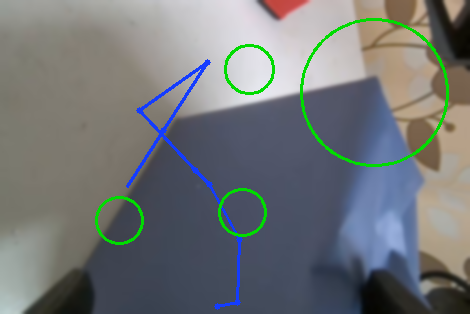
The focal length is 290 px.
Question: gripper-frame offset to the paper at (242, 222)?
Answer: Right: 1 cm, then up: 1 cm, then forward: 2 cm

